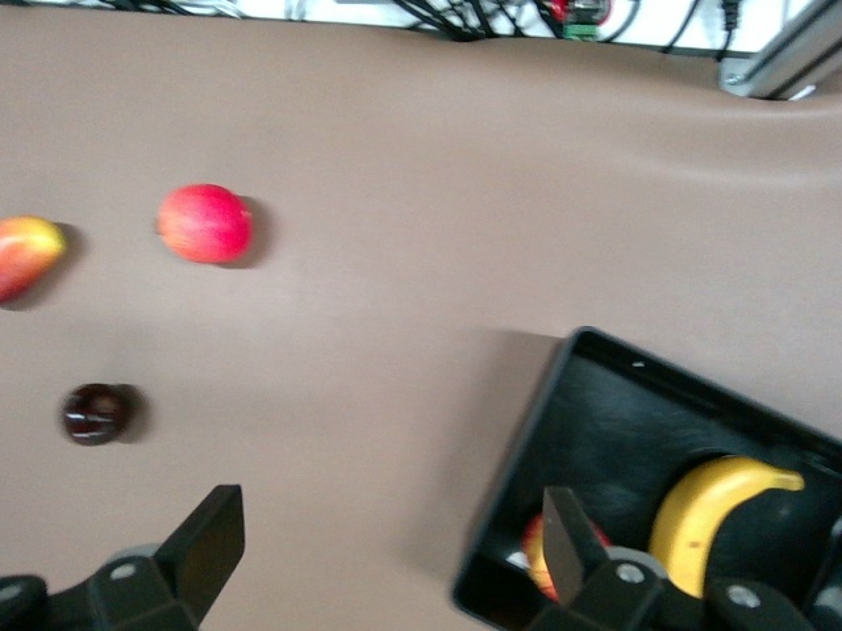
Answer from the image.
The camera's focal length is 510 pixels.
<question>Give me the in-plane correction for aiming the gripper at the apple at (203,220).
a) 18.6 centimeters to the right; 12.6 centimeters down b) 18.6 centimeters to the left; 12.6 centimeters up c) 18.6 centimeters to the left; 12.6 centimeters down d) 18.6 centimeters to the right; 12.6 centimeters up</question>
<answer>b</answer>
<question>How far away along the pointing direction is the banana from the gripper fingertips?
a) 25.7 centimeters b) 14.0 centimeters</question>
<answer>a</answer>
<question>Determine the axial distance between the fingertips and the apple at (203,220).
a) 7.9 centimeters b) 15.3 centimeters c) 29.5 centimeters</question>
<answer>c</answer>
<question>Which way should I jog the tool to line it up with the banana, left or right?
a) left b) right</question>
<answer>b</answer>
